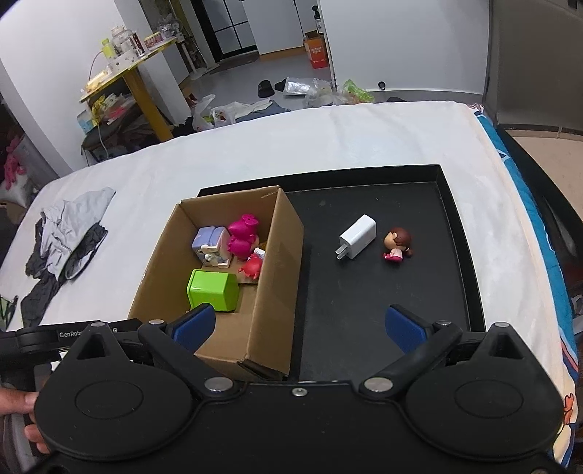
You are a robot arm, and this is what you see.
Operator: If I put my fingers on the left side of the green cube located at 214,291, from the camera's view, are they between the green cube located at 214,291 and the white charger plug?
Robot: No.
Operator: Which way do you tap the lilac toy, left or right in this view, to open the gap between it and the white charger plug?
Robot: Left.
